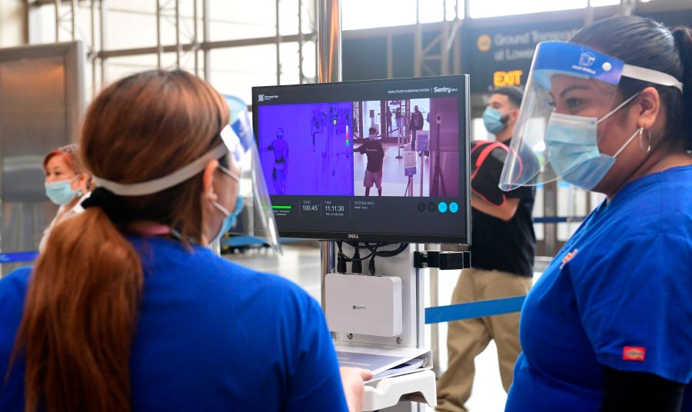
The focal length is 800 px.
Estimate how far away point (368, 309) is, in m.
2.262
